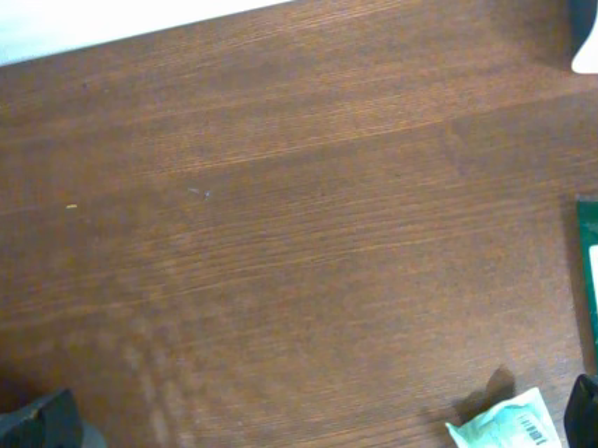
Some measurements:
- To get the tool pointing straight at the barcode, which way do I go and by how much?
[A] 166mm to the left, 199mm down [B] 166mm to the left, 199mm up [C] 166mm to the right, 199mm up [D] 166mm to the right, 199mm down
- D
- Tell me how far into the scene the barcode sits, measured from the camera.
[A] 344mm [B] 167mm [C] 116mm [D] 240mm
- A
